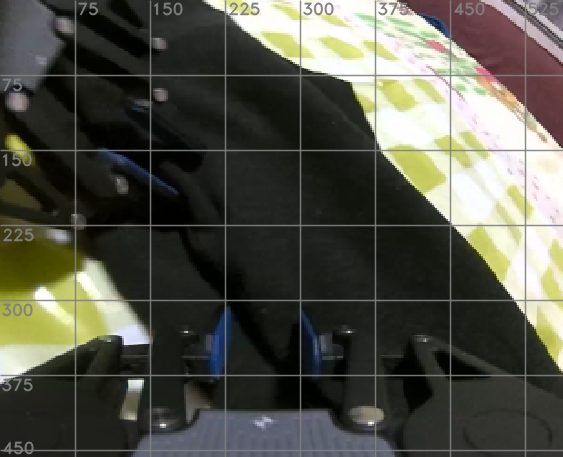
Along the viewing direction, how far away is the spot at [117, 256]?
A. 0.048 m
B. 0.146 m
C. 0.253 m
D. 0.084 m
B. 0.146 m
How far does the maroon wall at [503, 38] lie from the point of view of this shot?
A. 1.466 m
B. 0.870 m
A. 1.466 m
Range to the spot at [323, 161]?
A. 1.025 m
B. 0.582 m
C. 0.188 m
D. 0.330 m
C. 0.188 m
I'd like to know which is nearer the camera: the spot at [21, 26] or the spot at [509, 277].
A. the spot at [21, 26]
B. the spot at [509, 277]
A. the spot at [21, 26]
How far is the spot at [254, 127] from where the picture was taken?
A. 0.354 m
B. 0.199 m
B. 0.199 m
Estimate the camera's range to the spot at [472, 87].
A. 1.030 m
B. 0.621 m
B. 0.621 m
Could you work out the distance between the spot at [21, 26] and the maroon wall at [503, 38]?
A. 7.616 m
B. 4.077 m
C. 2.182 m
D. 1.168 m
C. 2.182 m
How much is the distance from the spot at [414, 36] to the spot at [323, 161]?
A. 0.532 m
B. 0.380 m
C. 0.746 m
C. 0.746 m
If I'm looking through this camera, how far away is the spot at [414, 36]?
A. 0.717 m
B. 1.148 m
A. 0.717 m
